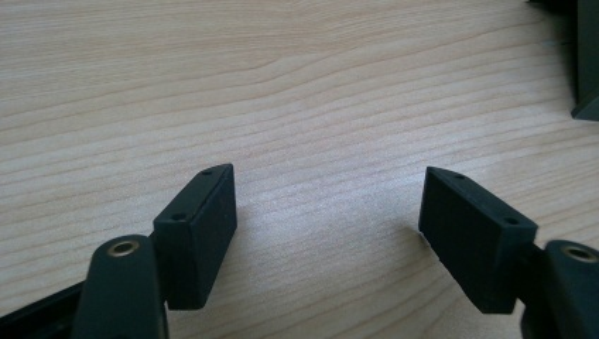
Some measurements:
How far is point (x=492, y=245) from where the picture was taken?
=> around 2.5 inches
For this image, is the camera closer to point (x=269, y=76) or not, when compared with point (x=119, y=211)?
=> no
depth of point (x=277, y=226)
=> around 4.3 inches
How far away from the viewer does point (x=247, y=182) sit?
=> around 4.6 inches
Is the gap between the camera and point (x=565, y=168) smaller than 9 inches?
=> yes
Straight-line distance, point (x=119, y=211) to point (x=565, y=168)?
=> around 6.9 inches
